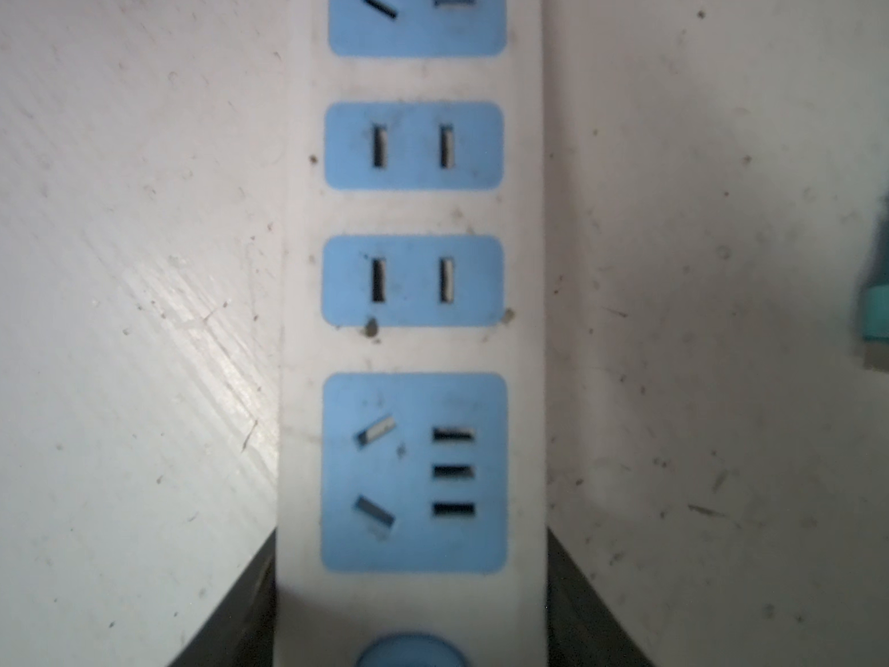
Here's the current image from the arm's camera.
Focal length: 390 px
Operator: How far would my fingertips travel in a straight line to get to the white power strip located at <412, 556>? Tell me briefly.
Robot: 0.025 metres, roughly.
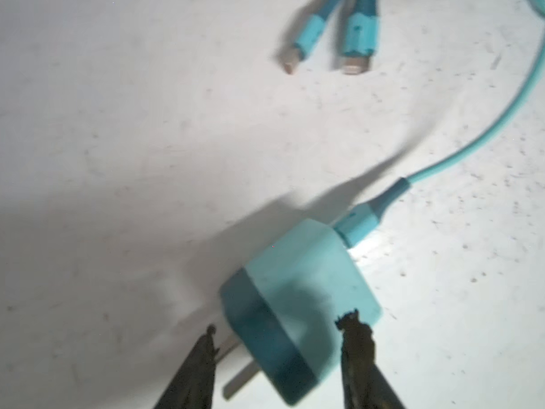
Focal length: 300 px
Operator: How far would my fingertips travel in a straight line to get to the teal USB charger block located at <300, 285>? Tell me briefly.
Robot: 0.020 metres, roughly.
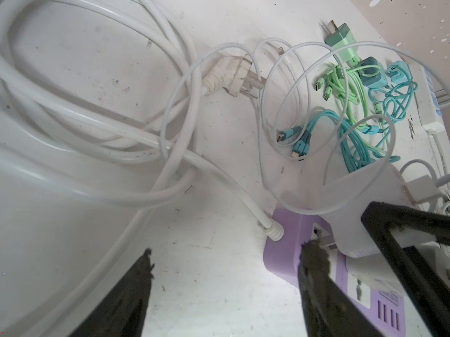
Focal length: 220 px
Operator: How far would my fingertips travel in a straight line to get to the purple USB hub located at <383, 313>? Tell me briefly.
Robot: 0.163 metres, roughly.
